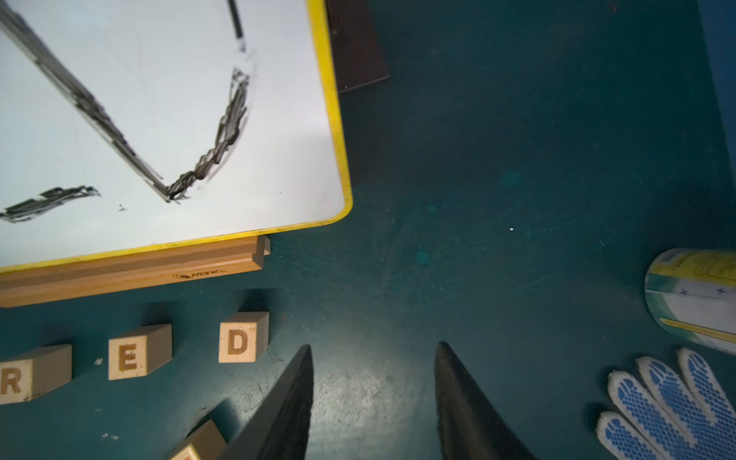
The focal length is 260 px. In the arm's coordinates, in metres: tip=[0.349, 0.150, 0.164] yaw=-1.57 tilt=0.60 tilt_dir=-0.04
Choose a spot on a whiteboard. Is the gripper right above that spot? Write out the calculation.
Whiteboard: pixel (157, 58)
Where the gripper would land: (367, 301)
Error right in the image ≈ -0.082 m
Error up in the image ≈ 0.103 m
Image right, in the arm's axes = (cos(yaw), sin(yaw)) = (cos(-1.57), sin(-1.57)) = (0.001, -1.000)
Image up, in the arm's axes = (-sin(yaw), cos(yaw)) = (1.000, 0.001)
Move = error right · image right + error up · image up = -0.082 · (0.001, -1.000) + 0.103 · (1.000, 0.001) = (0.103, 0.082) m
Goal = tip + move = (0.349, 0.150) + (0.103, 0.082) = (0.452, 0.232) m
Length of the move = √(0.103² + 0.082²) = 0.132 m
Lined up (within 0.02 m)? 0.132 ≥ 0.02, so no
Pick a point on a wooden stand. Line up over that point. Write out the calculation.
Wooden stand: pixel (116, 273)
Where the gripper would land: (367, 301)
Error right in the image ≈ -0.187 m
Error up in the image ≈ 0.026 m
Image right, in the arm's axes = (cos(yaw), sin(yaw)) = (cos(-1.57), sin(-1.57)) = (0.001, -1.000)
Image up, in the arm's axes = (-sin(yaw), cos(yaw)) = (1.000, 0.001)
Move = error right · image right + error up · image up = -0.187 · (0.001, -1.000) + 0.026 · (1.000, 0.001) = (0.026, 0.187) m
Goal = tip + move = (0.349, 0.150) + (0.026, 0.187) = (0.375, 0.337) m
Length of the move = √(0.026² + 0.187²) = 0.189 m
Already lined up (within 0.02 m)? 0.189 ≥ 0.02, so no
